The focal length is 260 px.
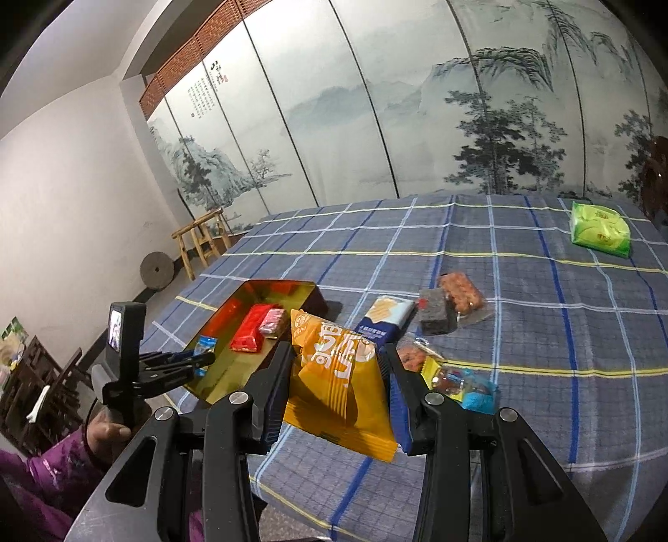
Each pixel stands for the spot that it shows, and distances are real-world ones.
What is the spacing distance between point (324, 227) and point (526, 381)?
602 millimetres

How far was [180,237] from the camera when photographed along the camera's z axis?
1.463 m

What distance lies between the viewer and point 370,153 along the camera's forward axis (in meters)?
1.132

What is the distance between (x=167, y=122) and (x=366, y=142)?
5.679 feet

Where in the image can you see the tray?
(217,388)

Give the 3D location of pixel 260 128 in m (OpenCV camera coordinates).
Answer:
(-0.450, -0.929, 1.301)

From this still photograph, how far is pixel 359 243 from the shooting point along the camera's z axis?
0.558 m

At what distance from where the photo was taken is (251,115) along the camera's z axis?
125.6 centimetres

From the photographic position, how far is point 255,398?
7.9 centimetres

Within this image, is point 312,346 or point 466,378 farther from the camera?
point 466,378

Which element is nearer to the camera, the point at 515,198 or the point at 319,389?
the point at 319,389

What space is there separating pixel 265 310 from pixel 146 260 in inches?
119.85

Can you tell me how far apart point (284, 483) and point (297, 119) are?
144.9 centimetres

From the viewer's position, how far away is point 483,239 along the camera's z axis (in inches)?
16.69

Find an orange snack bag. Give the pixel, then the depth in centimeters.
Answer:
(338, 375), 9.9 centimeters

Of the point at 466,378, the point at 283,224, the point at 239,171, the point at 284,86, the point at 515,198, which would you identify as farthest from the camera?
the point at 239,171

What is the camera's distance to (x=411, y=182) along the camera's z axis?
3.740 ft

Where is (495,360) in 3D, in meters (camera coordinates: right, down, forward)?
(0.184, 0.089, 0.243)

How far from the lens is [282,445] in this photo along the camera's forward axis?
0.247 m
